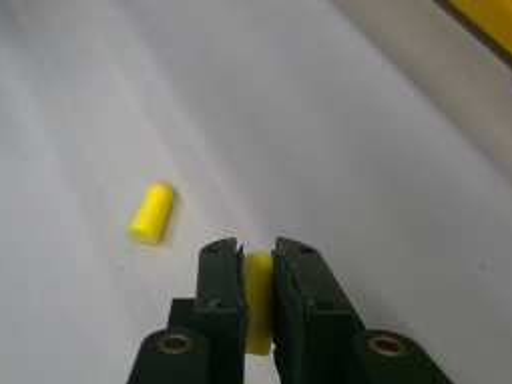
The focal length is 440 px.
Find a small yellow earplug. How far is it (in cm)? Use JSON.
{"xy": [151, 212], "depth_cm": 16.9}
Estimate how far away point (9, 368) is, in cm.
16.4
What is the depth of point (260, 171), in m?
0.180
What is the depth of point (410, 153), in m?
0.173
